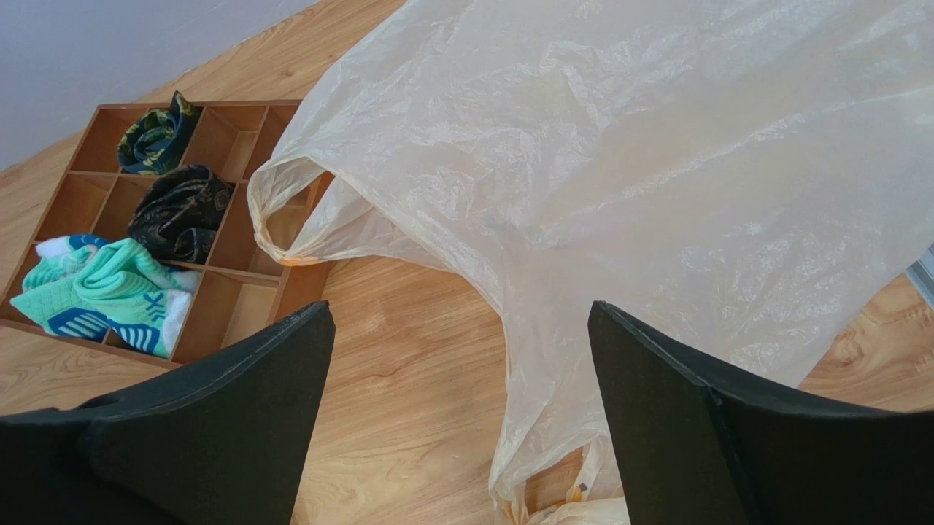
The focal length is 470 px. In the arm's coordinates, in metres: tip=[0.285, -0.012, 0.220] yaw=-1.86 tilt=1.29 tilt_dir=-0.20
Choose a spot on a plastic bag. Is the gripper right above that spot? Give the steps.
Plastic bag: at (657, 155)
Where the gripper would land: (534, 378)
Offset right in the picture ≈ 0.084 m
Offset up in the picture ≈ 0.124 m
Picture right, in the arm's axes = (cos(yaw), sin(yaw)) = (cos(-1.86), sin(-1.86)) = (-0.285, -0.958)
Picture up, in the arm's axes = (-sin(yaw), cos(yaw)) = (0.958, -0.285)
Move = offset right × picture right + offset up × picture up = 0.084 × (-0.285, -0.958) + 0.124 × (0.958, -0.285) = (0.095, -0.116) m
Target = tip + move = (0.285, -0.012) + (0.095, -0.116) = (0.380, -0.128) m
Distance to move = √(0.095² + (-0.116)²) = 0.150 m
Lined up (within 0.02 m)? 0.150 ≥ 0.02, so no
